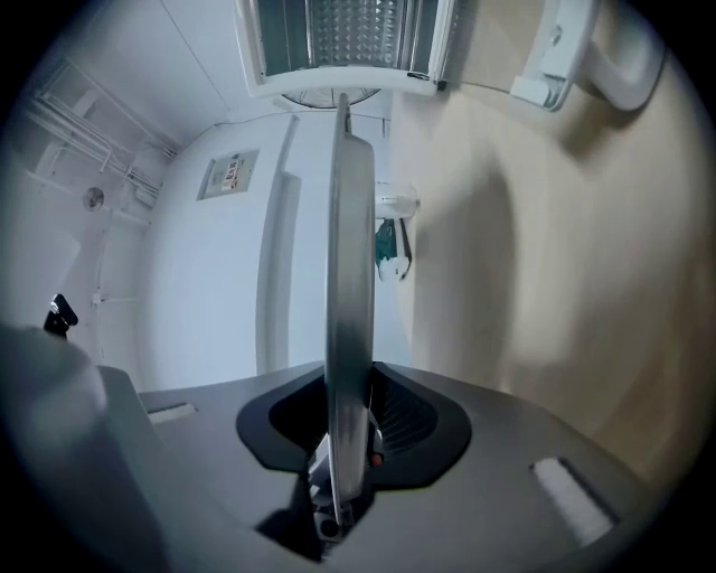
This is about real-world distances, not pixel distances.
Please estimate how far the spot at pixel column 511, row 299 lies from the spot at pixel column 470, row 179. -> about 12.8 cm
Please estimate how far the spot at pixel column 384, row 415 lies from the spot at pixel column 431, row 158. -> about 33.4 cm
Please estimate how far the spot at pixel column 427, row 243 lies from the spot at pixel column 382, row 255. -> about 13.4 cm
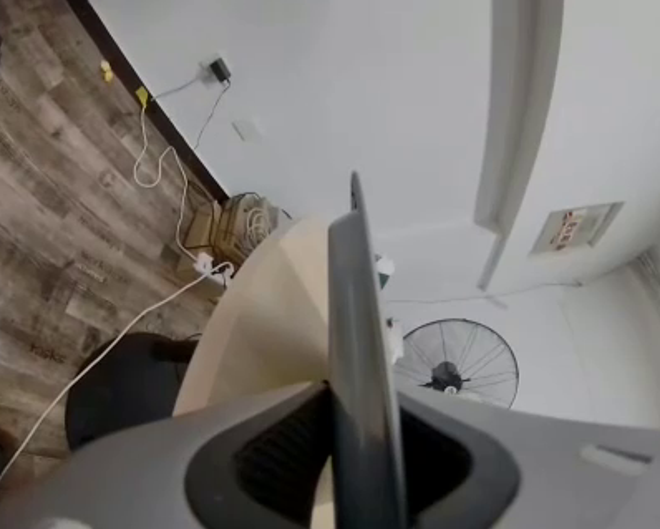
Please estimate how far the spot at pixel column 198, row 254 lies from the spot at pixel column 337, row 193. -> about 68.0 cm
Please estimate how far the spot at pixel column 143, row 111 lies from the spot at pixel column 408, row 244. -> about 143.5 cm
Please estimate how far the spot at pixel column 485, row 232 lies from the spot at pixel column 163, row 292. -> about 158.7 cm
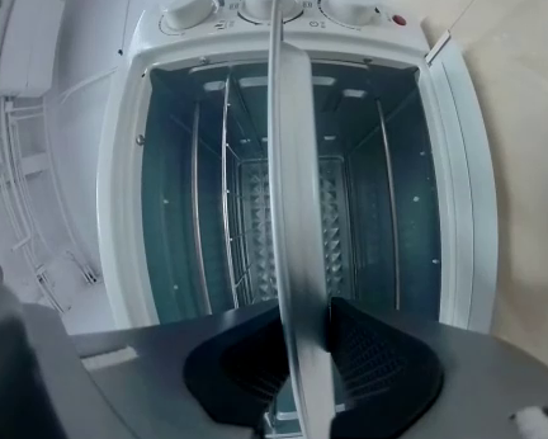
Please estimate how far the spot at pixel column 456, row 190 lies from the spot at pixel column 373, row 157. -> about 16.7 cm
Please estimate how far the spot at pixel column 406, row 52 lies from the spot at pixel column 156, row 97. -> about 19.6 cm
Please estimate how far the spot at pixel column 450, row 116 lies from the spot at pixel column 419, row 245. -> about 11.4 cm
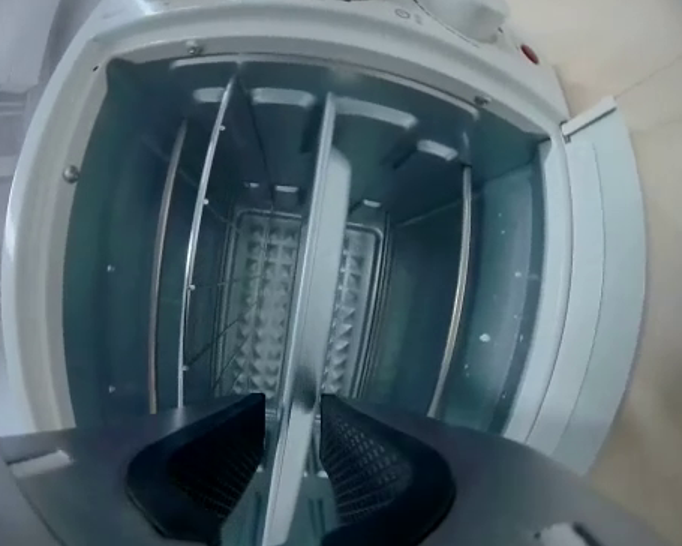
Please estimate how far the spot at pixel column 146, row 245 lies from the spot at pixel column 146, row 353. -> about 7.1 cm
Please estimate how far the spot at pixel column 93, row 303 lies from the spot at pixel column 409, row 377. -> about 26.0 cm
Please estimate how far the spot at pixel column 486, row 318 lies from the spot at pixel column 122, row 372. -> about 22.6 cm
